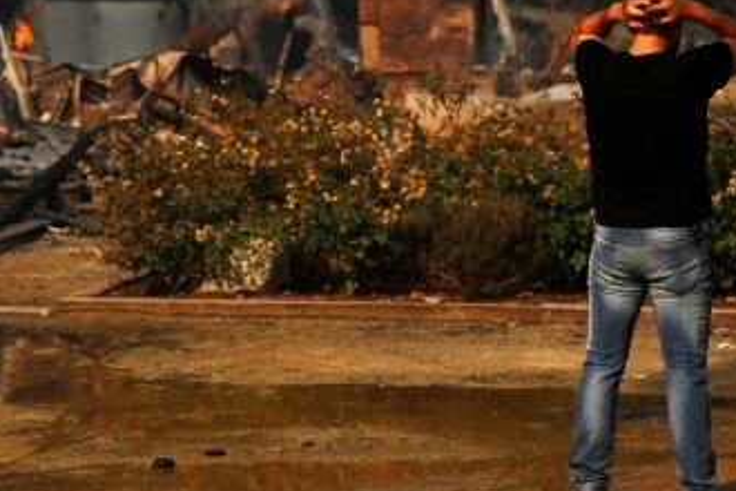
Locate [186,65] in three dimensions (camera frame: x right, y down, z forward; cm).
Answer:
(-250, -246, 3061)

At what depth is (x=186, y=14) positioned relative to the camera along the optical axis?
47.3 m

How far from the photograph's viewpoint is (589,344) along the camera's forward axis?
8.54m

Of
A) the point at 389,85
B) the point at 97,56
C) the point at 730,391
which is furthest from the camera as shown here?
the point at 97,56

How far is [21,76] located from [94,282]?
1615 cm

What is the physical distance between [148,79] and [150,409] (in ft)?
64.1

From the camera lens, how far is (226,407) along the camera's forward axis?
1186 centimetres

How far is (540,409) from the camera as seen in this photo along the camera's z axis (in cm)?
1164

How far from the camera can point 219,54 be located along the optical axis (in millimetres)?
33661

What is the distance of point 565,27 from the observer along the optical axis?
4199cm

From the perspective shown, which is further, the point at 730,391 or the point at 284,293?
the point at 284,293

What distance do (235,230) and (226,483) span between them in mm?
6766

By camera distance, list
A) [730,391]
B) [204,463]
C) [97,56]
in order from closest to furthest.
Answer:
[204,463] → [730,391] → [97,56]

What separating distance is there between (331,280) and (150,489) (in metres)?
7.00

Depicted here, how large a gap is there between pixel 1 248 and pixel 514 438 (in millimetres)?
11599

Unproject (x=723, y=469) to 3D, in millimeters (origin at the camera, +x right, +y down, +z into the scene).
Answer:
(1552, 976, 9881)

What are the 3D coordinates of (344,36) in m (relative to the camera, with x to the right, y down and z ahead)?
(-0.55, -4.94, 52.88)

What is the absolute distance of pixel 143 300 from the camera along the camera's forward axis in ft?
52.7

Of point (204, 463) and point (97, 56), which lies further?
point (97, 56)

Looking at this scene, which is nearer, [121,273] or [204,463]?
[204,463]

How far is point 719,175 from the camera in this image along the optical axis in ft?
52.4

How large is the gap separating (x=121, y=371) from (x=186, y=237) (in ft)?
11.1

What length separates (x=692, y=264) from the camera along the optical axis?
8.32m
